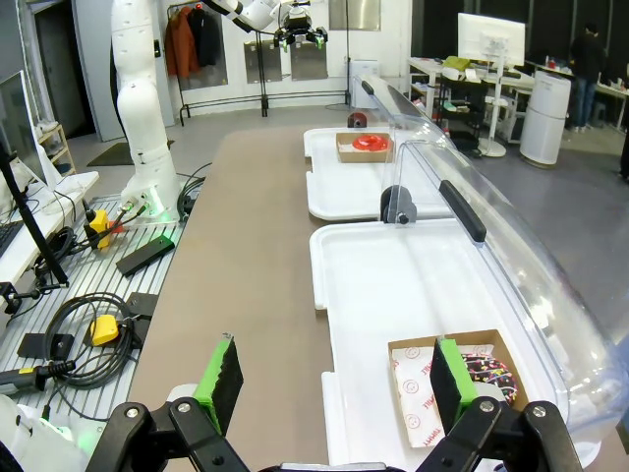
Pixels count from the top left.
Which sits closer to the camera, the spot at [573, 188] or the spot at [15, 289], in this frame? spot at [15, 289]
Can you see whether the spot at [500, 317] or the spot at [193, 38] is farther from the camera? spot at [193, 38]
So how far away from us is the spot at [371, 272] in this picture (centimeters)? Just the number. 53
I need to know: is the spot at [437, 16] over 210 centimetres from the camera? Yep.
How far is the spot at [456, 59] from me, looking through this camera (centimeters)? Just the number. 267
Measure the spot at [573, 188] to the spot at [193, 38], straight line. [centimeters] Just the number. 420
